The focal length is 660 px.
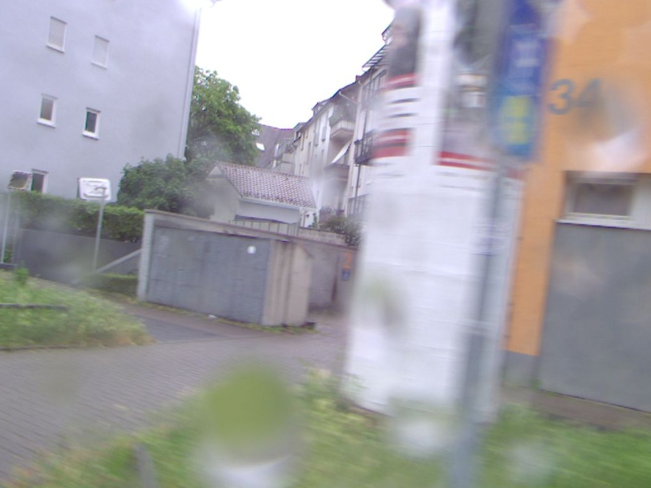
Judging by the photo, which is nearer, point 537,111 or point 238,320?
point 537,111

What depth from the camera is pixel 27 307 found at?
8.26m

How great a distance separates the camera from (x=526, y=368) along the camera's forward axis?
9.57 metres

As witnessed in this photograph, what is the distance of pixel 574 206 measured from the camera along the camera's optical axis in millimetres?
9824

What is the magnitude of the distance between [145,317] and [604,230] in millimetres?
7459

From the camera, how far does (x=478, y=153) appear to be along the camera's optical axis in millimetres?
5391

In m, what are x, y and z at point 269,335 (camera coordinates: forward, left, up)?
(11.15, 0.95, -1.50)

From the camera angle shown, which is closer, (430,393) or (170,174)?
(430,393)

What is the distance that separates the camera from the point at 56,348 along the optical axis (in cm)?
792

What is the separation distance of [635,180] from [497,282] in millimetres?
7182

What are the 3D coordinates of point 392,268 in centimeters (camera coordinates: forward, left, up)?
(557, -56, -20)

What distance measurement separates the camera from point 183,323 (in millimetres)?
11336

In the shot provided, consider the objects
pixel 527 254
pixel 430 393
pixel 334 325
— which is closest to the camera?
pixel 430 393

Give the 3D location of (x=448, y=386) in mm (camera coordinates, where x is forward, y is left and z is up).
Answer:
(5371, -1005, -1123)

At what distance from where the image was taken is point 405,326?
5441 mm

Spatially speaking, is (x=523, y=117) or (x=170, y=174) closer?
(x=523, y=117)

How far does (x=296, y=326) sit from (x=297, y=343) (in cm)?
198

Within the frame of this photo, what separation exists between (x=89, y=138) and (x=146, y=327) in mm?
19126

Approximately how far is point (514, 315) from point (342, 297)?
35.9ft

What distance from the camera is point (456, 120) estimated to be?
5426 millimetres

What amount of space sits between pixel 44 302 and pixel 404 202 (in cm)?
516

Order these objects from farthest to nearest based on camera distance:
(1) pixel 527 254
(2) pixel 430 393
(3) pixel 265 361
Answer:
(1) pixel 527 254 > (3) pixel 265 361 > (2) pixel 430 393

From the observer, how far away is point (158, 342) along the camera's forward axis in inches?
363
